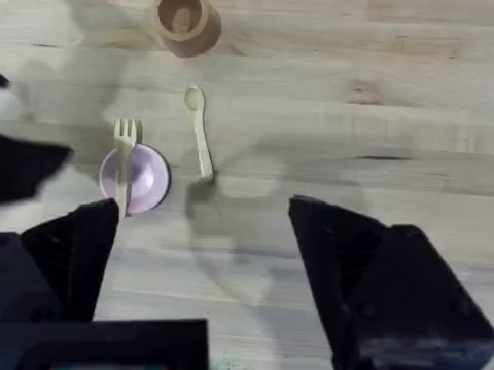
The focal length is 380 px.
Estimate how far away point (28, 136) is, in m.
0.45
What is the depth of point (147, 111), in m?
0.44
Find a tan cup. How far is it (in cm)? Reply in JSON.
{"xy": [180, 24], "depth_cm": 41.2}
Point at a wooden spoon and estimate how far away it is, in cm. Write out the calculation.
Location: (199, 131)
Edge pixels: (193, 85), (204, 180)
Apparent size = sqrt((204 - 193)^2 + (180 - 85)^2) = 96 px
Actual size: about 10.9 cm
Depth = focal length * actual size / apparent size = 380 * 10.9 / 96 = 43.1 cm
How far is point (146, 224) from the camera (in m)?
0.44
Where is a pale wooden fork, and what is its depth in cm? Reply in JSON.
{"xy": [122, 163], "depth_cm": 42.4}
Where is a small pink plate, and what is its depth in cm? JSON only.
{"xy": [145, 177], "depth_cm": 43.3}
